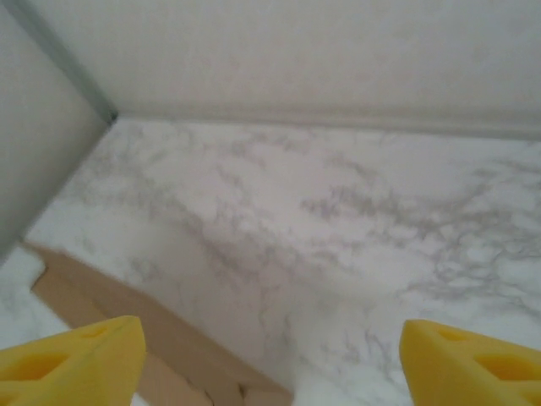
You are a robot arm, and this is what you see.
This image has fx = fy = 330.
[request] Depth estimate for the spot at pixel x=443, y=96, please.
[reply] That's 50.6 centimetres.
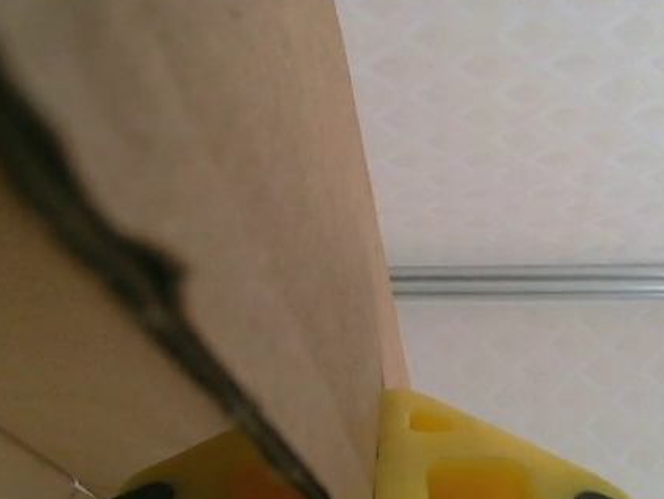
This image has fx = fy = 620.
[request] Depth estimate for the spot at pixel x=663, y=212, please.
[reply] That's 62.6 centimetres.
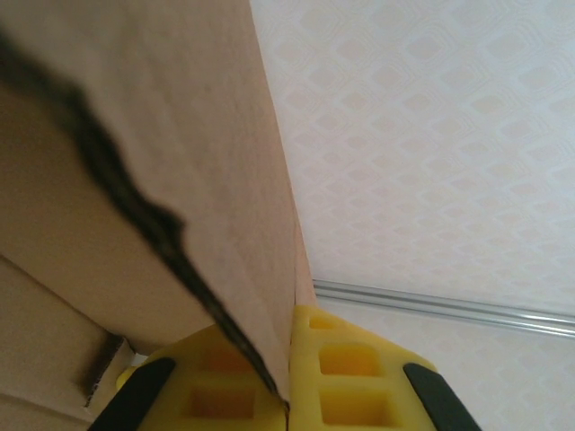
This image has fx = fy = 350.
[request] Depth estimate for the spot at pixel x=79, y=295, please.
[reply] That's 20.6 centimetres.
